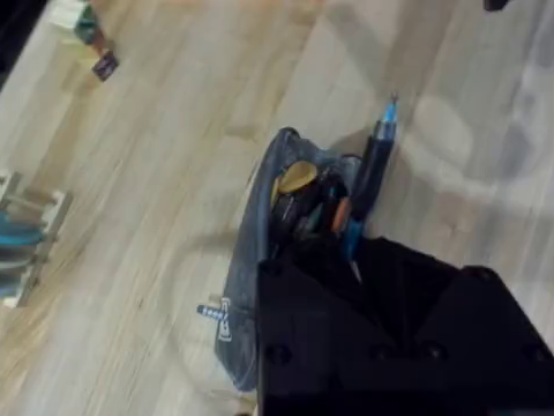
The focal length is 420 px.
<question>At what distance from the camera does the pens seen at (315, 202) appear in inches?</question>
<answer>16.1 inches.</answer>
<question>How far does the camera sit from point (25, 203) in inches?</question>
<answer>17.1 inches.</answer>
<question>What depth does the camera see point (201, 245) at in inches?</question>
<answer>Its depth is about 17.0 inches.</answer>
